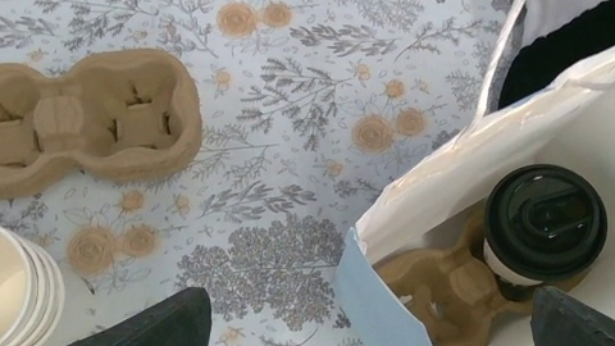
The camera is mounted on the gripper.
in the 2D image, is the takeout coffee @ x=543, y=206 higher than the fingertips yes
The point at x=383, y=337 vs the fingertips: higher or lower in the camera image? lower
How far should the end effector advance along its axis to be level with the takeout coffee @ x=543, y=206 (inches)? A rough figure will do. 7 in
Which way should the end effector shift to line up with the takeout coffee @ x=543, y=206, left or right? right
